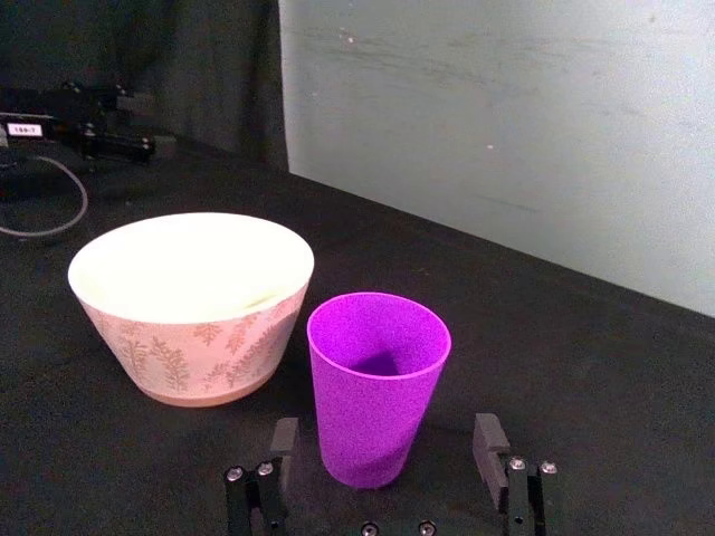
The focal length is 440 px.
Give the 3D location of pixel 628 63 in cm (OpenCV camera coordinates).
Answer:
(37.5, -28.5, 60.2)

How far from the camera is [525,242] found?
0.774m

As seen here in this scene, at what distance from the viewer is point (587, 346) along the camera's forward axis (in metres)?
0.341

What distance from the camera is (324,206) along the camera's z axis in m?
0.551

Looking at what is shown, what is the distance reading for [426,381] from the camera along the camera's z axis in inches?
6.93

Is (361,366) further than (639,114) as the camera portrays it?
No

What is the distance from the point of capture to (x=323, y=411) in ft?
0.641

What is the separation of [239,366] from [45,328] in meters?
0.173

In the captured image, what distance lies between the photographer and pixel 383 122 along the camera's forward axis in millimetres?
860

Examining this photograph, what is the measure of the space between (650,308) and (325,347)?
33.2cm

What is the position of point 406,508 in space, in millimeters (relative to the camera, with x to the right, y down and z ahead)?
(24, 116, 212)

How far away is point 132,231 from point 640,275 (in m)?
0.715

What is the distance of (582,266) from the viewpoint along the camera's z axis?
73.1cm

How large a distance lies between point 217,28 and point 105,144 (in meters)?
0.604

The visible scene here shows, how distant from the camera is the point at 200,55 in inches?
33.97

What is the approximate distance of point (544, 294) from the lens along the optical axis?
0.404 meters

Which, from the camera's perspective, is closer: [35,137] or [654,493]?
[654,493]

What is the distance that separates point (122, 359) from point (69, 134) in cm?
24.2

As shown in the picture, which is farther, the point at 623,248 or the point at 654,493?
the point at 623,248

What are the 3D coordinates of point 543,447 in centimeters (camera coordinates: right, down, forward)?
(10.9, 10.4, 25.4)

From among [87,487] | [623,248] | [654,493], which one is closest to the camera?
[87,487]

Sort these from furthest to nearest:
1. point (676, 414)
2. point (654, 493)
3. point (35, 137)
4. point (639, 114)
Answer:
point (639, 114), point (35, 137), point (676, 414), point (654, 493)

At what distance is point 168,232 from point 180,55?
0.709 m
